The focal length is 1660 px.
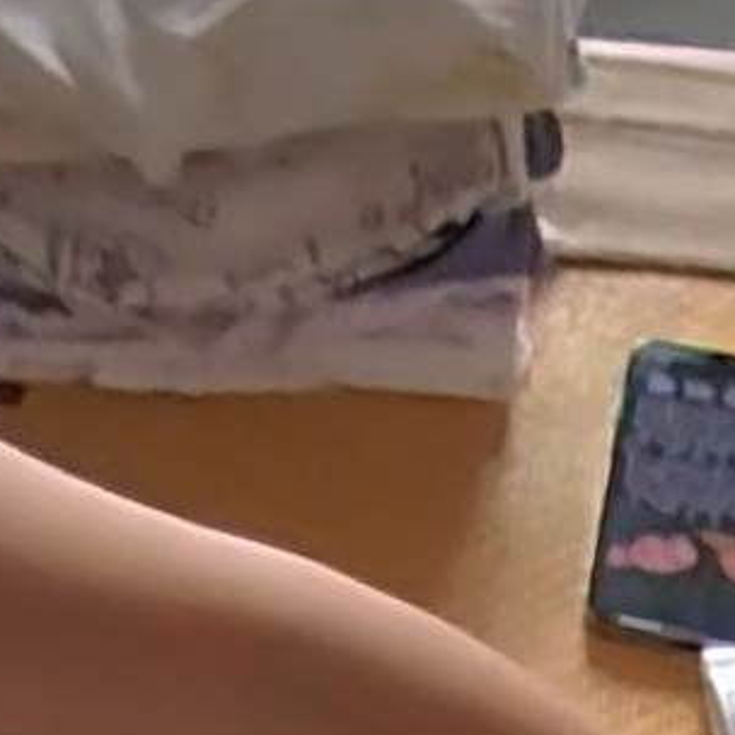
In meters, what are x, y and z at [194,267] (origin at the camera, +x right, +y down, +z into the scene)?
(-0.064, -0.037, 0.622)

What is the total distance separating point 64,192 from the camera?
0.617m

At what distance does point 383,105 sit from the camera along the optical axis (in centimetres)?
59.4

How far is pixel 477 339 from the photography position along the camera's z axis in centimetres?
65.4

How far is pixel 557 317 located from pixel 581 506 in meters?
0.112

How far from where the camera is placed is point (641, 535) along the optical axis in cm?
59.9

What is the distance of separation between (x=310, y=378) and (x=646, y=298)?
16.2cm

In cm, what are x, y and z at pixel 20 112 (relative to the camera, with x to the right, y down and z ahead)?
(-11.7, -8.6, 57.0)

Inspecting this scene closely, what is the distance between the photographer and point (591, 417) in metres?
0.662

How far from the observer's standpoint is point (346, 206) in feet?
2.041

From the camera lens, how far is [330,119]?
59.8cm

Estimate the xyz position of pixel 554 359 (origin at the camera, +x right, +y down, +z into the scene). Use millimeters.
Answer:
(77, -3, 686)

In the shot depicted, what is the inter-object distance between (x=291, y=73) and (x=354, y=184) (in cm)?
5.0

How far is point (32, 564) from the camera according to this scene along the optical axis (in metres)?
0.246

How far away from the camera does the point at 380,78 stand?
587 mm

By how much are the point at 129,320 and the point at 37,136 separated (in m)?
0.082
